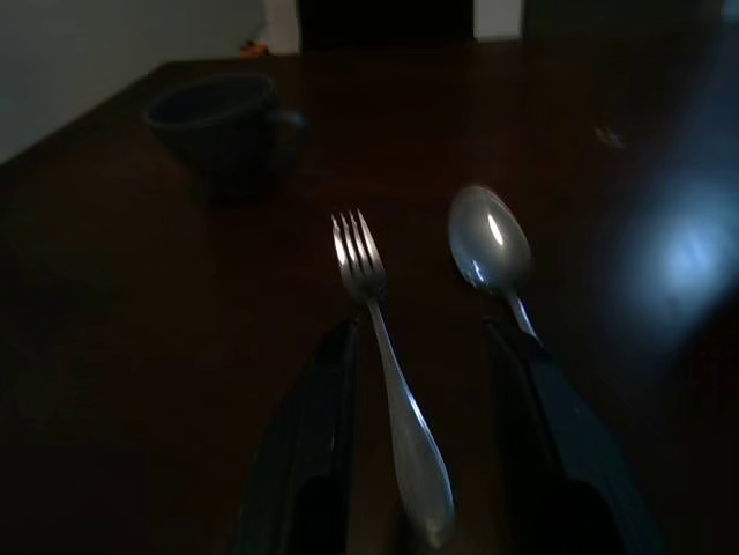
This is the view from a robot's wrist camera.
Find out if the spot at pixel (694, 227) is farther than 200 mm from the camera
yes
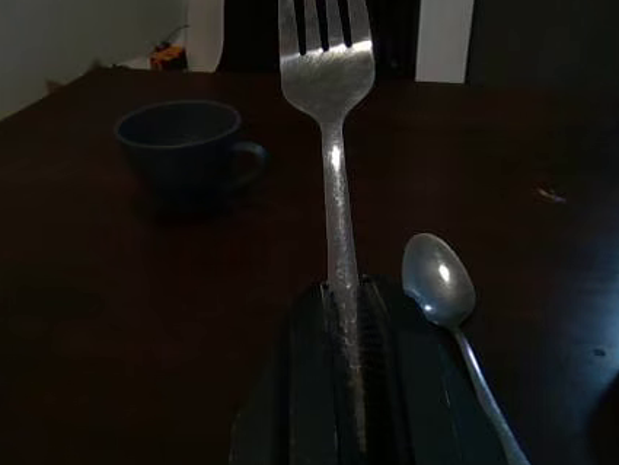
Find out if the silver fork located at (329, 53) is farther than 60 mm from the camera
yes
